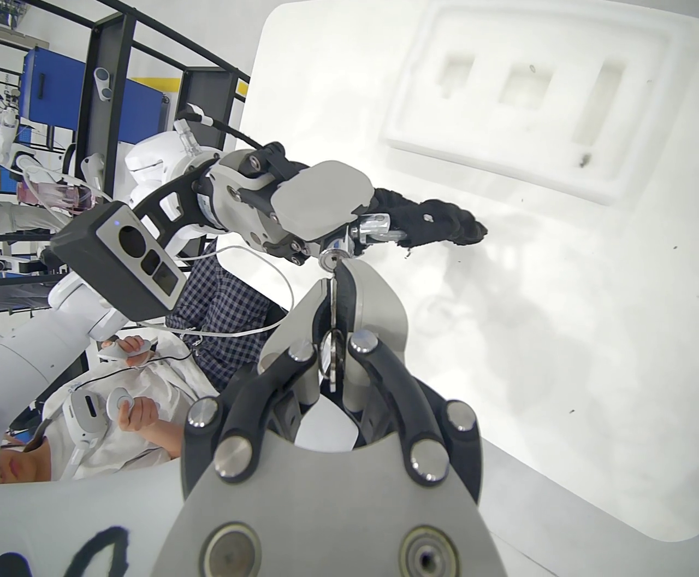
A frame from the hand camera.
Q1. Camera-to-spot at pixel (321, 422) range? Tell me briefly.
A1. Close to 44.8 centimetres.

Q2. Of the spot at pixel (113, 219) and the spot at pixel (473, 428), which one is farther from the camera? Tell me briefly.
A2. the spot at pixel (113, 219)

Q3. Tell me the distance from the viewpoint to the spot at pixel (491, 174). Answer in a sentence.
A3. I'd say 35.2 centimetres.

Q4. How much distance lies between the spot at pixel (321, 422) and the spot at pixel (113, 219), point to point? Tell me briefly.
A4. roughly 43.0 centimetres

Q5. does the camera sit more than 50 centimetres from the spot at pixel (511, 35)
A5. No.

Q6. Tell me the distance between the camera and the spot at pixel (545, 210). Answer in a sentence.
A6. That's 32.5 centimetres.

